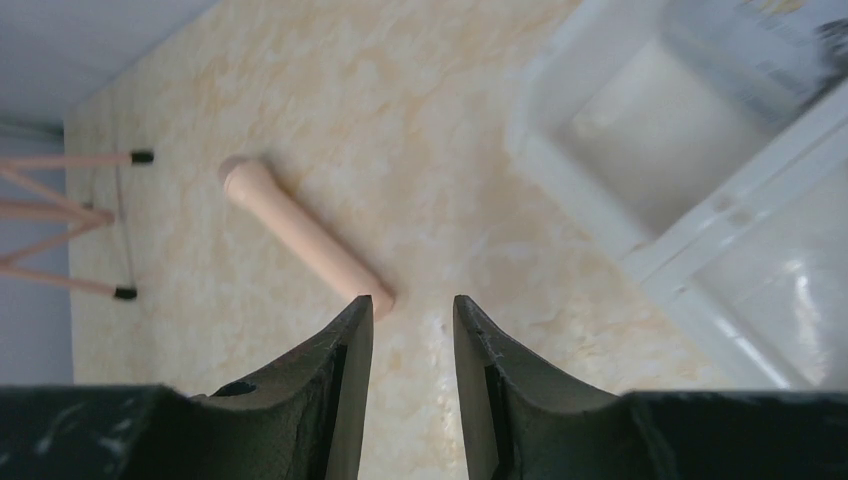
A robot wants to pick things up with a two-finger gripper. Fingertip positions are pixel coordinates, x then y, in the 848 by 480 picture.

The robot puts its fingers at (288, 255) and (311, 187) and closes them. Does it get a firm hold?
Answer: Yes

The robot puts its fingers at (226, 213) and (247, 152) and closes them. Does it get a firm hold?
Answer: No

